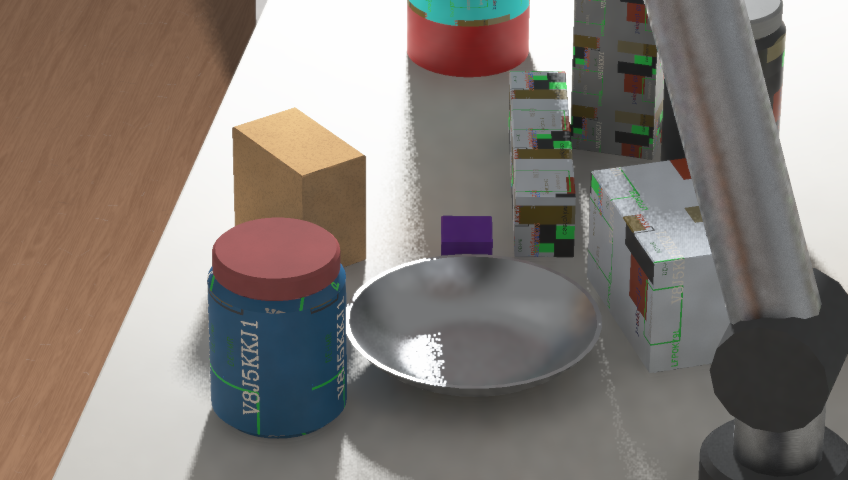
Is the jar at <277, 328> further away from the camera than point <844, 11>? No
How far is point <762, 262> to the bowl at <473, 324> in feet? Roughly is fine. 1 ft
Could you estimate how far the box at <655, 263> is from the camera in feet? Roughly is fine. 6 ft
